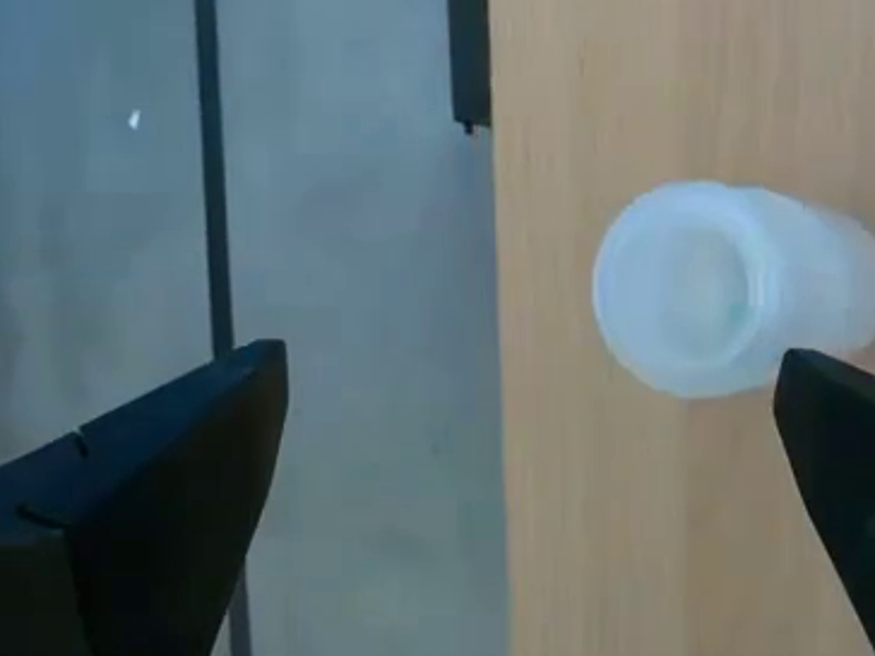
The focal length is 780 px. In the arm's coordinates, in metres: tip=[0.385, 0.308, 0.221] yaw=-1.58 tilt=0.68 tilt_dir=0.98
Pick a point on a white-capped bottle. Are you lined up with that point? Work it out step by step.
White-capped bottle: at (739, 291)
Going straight down, the gripper lands at: (592, 367)
Gap right in the image: about 0.024 m
Gap up in the image: about 0.012 m
Image right, in the arm's axes = (cos(yaw), sin(yaw)) = (cos(-1.58), sin(-1.58)) = (-0.009, -1.000)
Image up, in the arm's axes = (-sin(yaw), cos(yaw)) = (1.000, -0.009)
Move = gap right * image right + gap up * image up = 0.024 * (-0.009, -1.000) + 0.012 * (1.000, -0.009) = (0.012, -0.024) m
Target = tip + move = (0.385, 0.308) + (0.012, -0.024) = (0.397, 0.284) m
Distance to move = sqrt(0.012^2 + (-0.024)^2) = 0.027 m
Lined up (within 0.02 m)? 0.027 >= 0.02, so no
